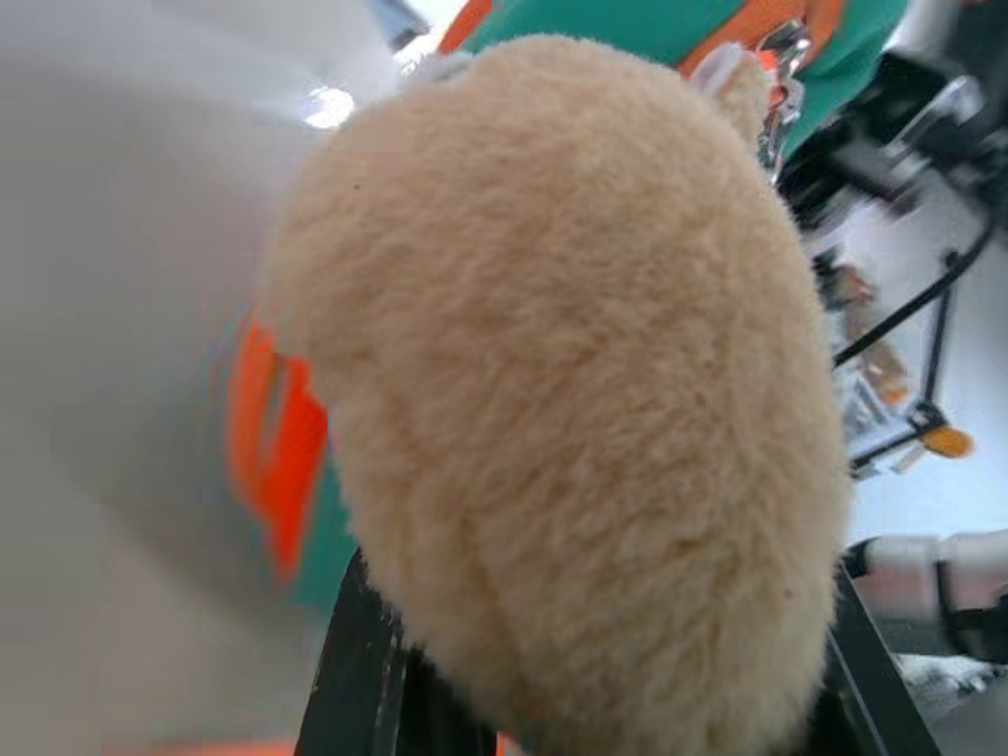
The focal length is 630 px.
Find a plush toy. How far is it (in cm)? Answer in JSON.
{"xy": [585, 394], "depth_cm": 5.6}
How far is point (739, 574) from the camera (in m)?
0.056
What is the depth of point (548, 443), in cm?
5.5
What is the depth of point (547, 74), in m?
0.063
